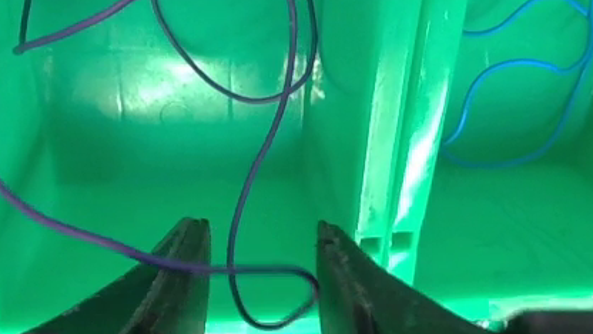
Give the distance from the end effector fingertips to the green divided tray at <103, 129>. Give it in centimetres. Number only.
9.5
